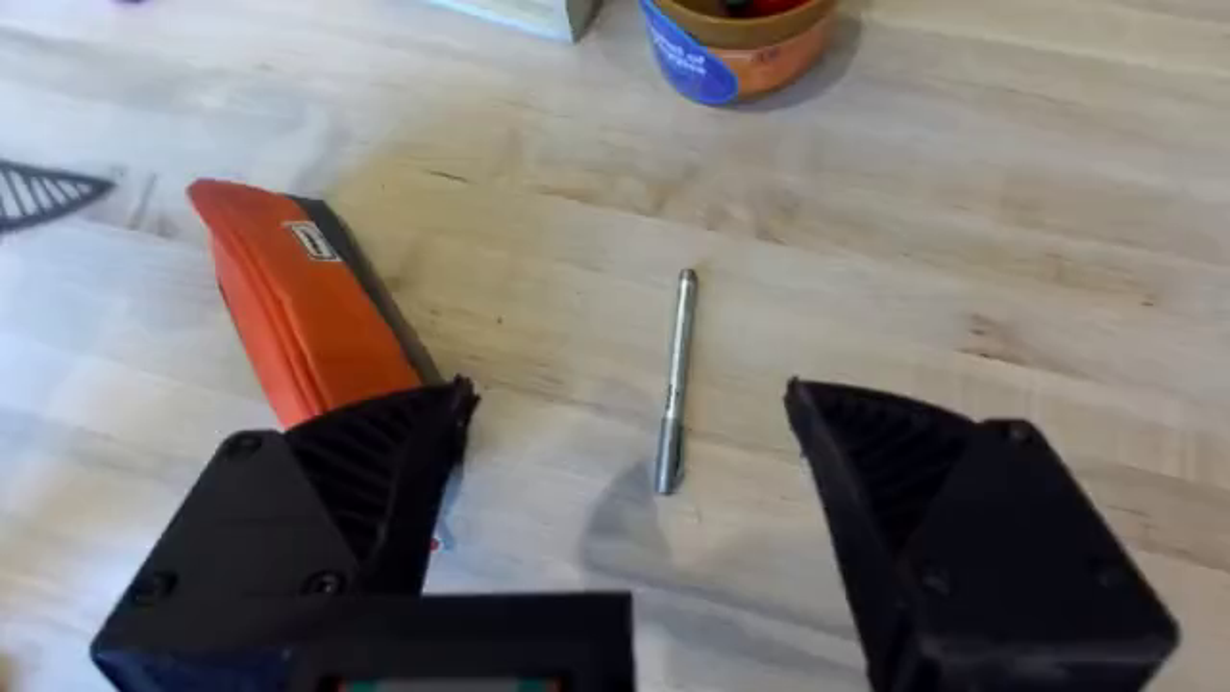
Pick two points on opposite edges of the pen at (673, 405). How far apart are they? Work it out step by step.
Physical span ≈ 14.1 cm
Edge pixels: (666, 495), (684, 271)
Span in pixels = sqrt((684 - 666)^2 + (495 - 271)^2) = 225 px
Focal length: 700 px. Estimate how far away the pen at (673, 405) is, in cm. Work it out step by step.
Depth = focal length * physical span / span in pixels = 700 * 14.1 / 225 = 43.9 cm
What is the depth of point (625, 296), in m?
0.456
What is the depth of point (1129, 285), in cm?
43.2
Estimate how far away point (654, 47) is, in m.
0.506
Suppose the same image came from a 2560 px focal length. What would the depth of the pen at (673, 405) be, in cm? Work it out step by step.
Depth = focal length * physical span / span in pixels = 2560 * 14.1 / 225 = 160.4 cm
